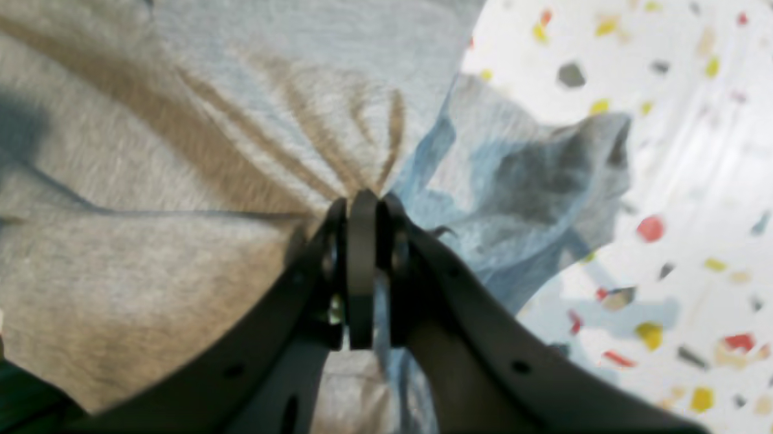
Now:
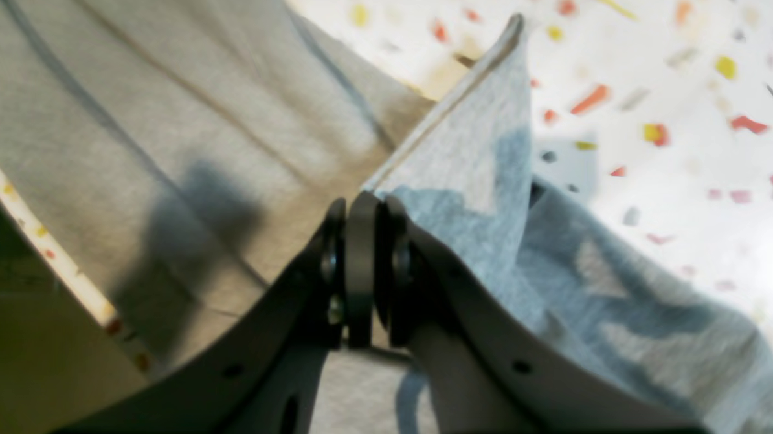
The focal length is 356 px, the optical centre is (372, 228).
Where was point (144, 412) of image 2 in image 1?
on the gripper
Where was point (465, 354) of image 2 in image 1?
on the gripper
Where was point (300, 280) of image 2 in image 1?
on the gripper
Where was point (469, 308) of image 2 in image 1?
on the gripper
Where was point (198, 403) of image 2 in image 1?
on the gripper
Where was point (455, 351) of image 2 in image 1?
on the gripper
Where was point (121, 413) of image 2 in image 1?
on the gripper
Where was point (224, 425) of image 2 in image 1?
on the gripper
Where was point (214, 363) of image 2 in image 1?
on the gripper
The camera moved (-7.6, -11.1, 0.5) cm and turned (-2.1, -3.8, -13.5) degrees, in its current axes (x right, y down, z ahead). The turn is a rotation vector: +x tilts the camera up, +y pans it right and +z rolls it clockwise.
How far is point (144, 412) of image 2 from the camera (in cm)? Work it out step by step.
In image 1: it moves with the camera, so can't triangulate
Depth ≈ 4.9 cm
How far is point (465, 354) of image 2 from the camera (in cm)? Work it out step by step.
In image 1: it moves with the camera, so can't triangulate
Depth ≈ 6.3 cm
